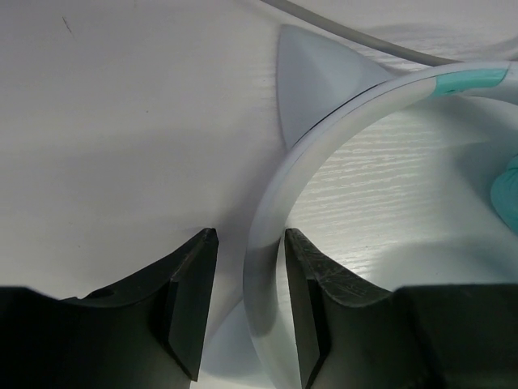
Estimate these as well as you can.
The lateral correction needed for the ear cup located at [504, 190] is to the right.
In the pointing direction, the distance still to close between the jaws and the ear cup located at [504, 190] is 0.5 inches.
